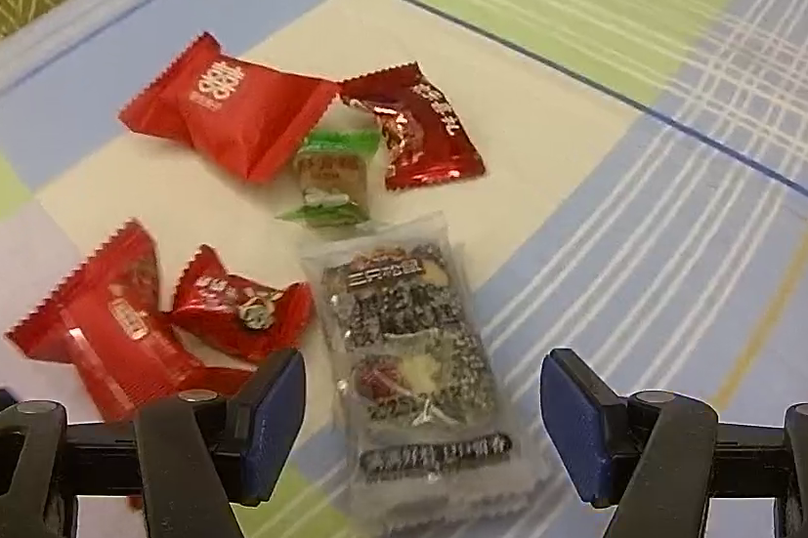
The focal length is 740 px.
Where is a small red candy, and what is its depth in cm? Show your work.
Position in the image: (238, 306)
Endpoints: (177, 285), (303, 334)
Span in the image = sqrt((303 - 177)^2 + (334 - 285)^2) = 135 px
True span ≈ 3.8 cm
Distance = focal length * true span / span in the image = 740 * 3.8 / 135 = 20.8 cm
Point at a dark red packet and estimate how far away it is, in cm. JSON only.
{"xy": [419, 135], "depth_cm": 24.3}
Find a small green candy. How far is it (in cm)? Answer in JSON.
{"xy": [333, 179], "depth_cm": 22.8}
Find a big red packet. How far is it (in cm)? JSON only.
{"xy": [219, 115], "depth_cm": 23.9}
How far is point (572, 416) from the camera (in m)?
0.111
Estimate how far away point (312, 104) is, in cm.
24.9
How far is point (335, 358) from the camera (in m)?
0.180
